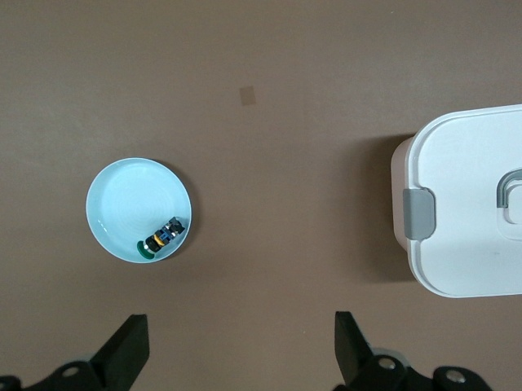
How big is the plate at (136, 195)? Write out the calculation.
True span ~ 18.6 cm
Edge pixels: (86, 210), (191, 210)
Apparent span = 191 - 86 = 105 px
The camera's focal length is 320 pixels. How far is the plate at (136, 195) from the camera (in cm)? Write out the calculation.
Depth = focal length * true span / apparent span = 320 * 18.6 / 105 = 56.7 cm
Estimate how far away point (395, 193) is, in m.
0.49
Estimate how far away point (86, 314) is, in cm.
59.4
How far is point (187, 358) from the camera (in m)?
0.60
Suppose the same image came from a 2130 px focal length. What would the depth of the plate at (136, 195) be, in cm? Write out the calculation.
Depth = focal length * true span / apparent span = 2130 * 18.6 / 105 = 377.3 cm
